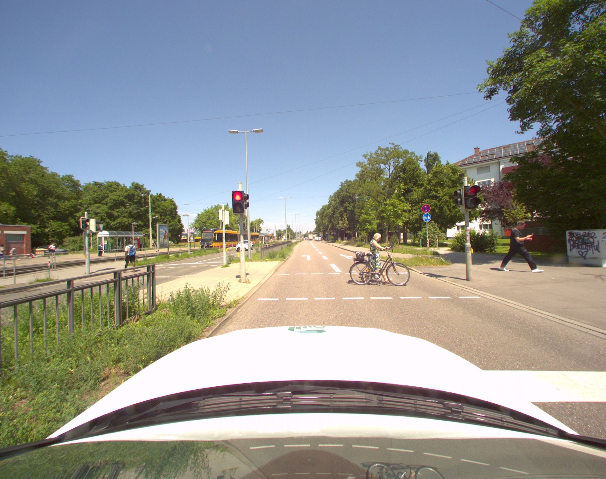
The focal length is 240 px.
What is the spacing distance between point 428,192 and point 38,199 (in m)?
84.8

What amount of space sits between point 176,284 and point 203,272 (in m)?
3.28

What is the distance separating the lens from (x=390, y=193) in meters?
39.9

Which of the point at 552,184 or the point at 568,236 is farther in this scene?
the point at 552,184

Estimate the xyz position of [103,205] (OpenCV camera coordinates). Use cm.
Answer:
(-4439, -754, 5247)

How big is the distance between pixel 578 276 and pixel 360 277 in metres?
6.45

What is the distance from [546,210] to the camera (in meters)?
12.2

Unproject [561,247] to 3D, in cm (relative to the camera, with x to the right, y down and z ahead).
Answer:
(1253, 35, 1141)

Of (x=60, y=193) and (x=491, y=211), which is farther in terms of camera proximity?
(x=60, y=193)

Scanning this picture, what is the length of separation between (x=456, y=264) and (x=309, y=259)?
854cm

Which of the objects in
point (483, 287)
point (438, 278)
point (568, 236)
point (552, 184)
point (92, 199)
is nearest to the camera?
point (483, 287)

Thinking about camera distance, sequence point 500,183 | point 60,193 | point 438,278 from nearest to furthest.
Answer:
point 438,278
point 500,183
point 60,193

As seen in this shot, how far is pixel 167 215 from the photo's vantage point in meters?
65.9

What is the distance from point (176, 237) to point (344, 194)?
50.9 m

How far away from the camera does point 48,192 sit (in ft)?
192

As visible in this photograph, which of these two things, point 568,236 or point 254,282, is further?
point 568,236

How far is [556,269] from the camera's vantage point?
8418mm

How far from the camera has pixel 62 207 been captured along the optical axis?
6066cm

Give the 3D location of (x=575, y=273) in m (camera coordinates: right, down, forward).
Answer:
(8.73, 1.08, 7.53)

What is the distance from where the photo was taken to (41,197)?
57902mm

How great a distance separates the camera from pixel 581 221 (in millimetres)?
10631

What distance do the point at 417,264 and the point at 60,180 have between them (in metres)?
91.0

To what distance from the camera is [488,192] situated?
3028 cm
